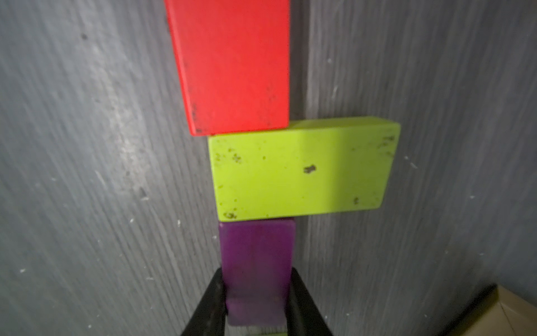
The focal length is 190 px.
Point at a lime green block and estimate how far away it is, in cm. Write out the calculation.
Location: (316, 167)
Edges: (213, 176), (392, 159)
Size in the image = √((392 − 213)² + (176 − 159)²) = 180 px
Real size ≈ 5.8 cm
Depth = focal length × real size ÷ size in the image = 190 × 5.8 ÷ 180 = 6.1 cm
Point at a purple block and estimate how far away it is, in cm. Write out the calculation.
Location: (256, 243)
Edges: (222, 275), (290, 271)
Size in the image = √((290 − 222)² + (275 − 271)²) = 68 px
Real size ≈ 2.8 cm
Depth = focal length × real size ÷ size in the image = 190 × 2.8 ÷ 68 = 7.8 cm
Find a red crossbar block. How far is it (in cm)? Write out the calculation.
Location: (230, 36)
Edges: (178, 67), (289, 67)
Size in the image = 289 − 178 = 111 px
Real size ≈ 3.0 cm
Depth = focal length × real size ÷ size in the image = 190 × 3.0 ÷ 111 = 5.1 cm
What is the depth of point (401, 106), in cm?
7.1
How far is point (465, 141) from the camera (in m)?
0.079
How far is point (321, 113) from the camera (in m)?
0.070
